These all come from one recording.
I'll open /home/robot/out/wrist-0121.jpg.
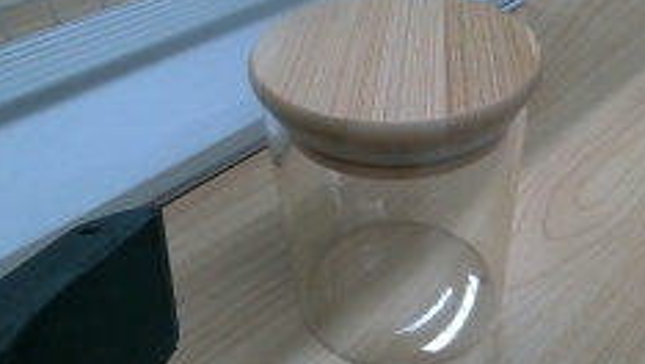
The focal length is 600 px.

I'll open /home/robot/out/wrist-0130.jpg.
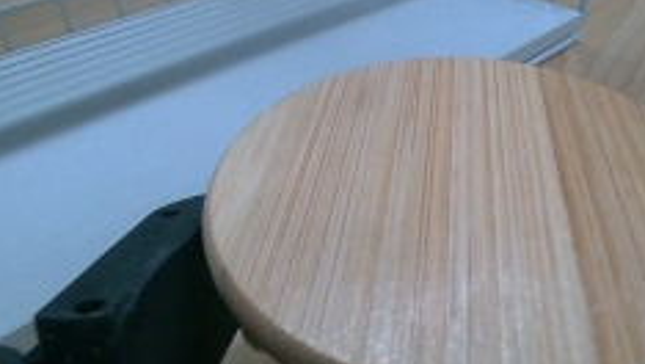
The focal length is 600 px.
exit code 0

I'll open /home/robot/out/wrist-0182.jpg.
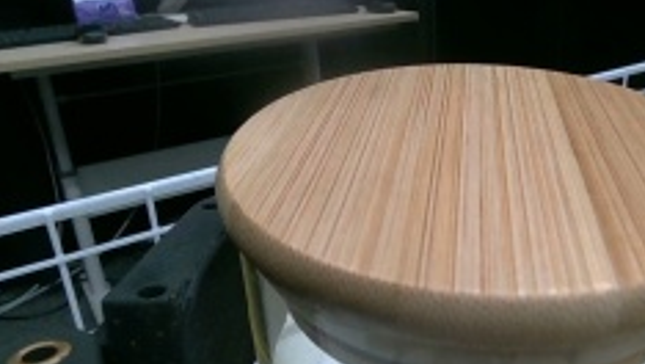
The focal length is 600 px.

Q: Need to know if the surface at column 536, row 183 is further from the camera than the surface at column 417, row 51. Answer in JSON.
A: {"value": false}
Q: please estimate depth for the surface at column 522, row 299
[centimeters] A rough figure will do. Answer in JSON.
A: {"value_cm": 5}
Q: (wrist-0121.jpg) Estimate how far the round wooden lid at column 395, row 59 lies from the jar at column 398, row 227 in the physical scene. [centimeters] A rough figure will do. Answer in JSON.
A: {"value_cm": 4}
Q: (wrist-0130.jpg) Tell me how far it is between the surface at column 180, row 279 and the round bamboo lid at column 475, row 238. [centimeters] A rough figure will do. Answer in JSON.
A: {"value_cm": 4}
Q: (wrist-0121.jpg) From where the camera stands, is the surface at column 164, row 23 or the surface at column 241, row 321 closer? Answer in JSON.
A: {"value": "surface at column 241, row 321"}
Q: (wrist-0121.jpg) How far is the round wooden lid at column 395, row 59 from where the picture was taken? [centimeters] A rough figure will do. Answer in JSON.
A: {"value_cm": 13}
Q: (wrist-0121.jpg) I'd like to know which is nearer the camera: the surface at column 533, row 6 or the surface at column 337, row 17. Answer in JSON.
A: {"value": "surface at column 337, row 17"}
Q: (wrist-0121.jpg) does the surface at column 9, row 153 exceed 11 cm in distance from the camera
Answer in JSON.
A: {"value": true}
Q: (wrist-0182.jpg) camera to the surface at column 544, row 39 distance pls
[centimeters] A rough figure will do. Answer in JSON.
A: {"value_cm": 149}
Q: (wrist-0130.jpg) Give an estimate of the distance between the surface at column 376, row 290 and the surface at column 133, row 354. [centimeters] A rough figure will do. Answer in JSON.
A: {"value_cm": 3}
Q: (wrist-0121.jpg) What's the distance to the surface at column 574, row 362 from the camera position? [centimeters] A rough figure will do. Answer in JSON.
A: {"value_cm": 16}
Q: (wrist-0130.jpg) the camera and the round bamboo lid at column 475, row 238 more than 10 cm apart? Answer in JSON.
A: {"value": false}
